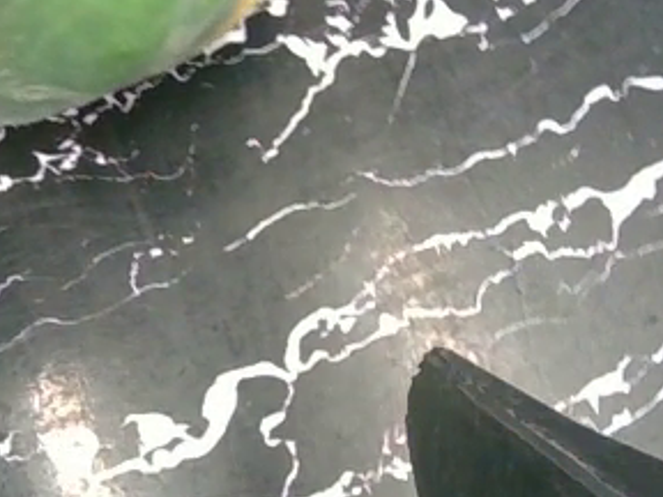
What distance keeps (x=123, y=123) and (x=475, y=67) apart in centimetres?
14.0

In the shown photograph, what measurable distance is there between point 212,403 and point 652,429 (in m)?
0.158

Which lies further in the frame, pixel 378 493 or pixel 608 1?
pixel 608 1

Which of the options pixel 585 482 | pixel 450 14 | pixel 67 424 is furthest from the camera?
pixel 450 14

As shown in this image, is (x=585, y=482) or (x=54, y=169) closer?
(x=585, y=482)

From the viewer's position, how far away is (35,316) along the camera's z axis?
0.385m

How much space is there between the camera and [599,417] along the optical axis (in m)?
0.385

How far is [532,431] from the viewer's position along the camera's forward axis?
0.375 feet

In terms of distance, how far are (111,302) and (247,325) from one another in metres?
0.054

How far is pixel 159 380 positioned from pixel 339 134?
0.391 ft

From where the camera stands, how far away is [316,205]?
1.298 feet

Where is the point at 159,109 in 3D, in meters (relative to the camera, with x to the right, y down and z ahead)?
(-0.070, -0.057, 0.400)

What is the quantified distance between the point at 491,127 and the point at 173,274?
0.135 metres

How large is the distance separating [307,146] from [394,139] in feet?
0.111

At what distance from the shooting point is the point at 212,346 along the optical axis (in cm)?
38.5

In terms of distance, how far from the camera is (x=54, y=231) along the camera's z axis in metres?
0.391

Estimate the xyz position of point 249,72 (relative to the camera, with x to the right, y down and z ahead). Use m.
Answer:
(-0.034, -0.071, 0.404)

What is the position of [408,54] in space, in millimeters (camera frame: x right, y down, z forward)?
(28, -77, 407)

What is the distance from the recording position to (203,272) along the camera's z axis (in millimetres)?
390

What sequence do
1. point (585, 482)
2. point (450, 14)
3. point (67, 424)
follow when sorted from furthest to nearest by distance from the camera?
point (450, 14) → point (67, 424) → point (585, 482)

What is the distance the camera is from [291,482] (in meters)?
0.378

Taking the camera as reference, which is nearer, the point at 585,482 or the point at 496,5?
the point at 585,482

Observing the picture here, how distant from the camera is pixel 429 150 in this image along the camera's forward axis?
400mm
